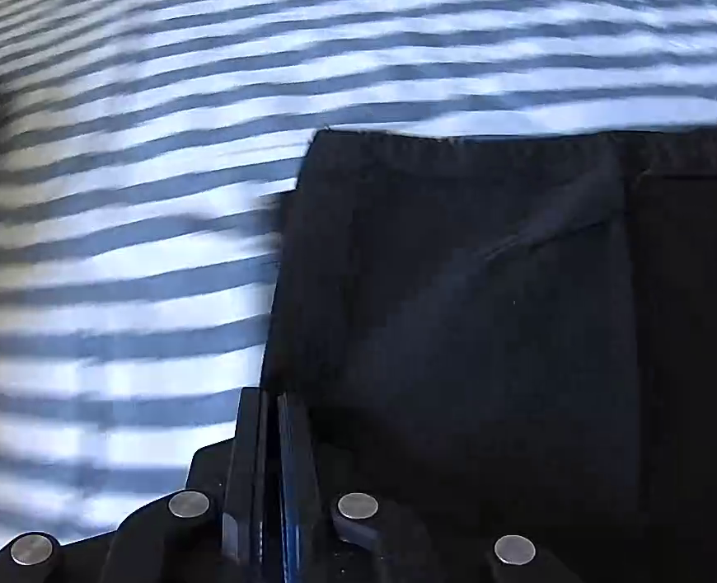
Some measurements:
> Any idea how far pixel (478, 561) is from pixel (114, 342) (centimetres)?
12.4
> Which is the far one, pixel (381, 544) or pixel (537, 434)?
pixel (537, 434)
> Find the real distance, not the image one, between pixel (537, 434) and pixel (381, 544). Answer in centimetres.
5.8
> Pixel (478, 561) vs pixel (679, 430): is the first one farther from the camera?
nope
> What's the spatial distance between pixel (679, 430) and pixel (391, 421) (centimetres)?
7.5
> How far is pixel (634, 378) from where the picture was taken (centimetres)?
11.3
